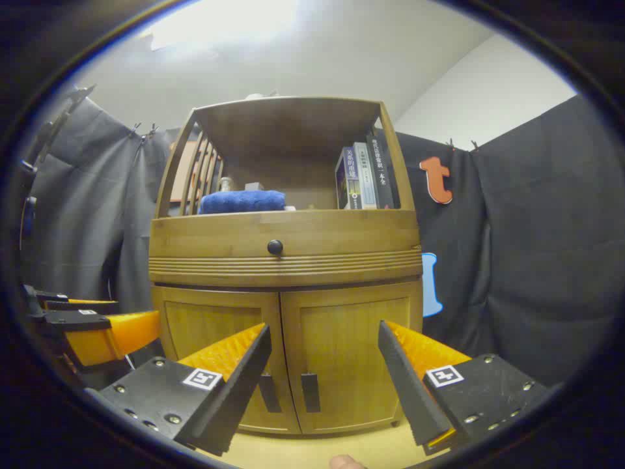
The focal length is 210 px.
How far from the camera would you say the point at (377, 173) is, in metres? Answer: 0.533 m
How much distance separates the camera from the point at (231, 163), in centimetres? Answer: 81.8 cm
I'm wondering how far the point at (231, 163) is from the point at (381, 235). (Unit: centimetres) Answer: 75.0 cm
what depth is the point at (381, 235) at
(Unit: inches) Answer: 14.7 in
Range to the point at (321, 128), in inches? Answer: 26.3 in
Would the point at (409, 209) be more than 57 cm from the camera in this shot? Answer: no
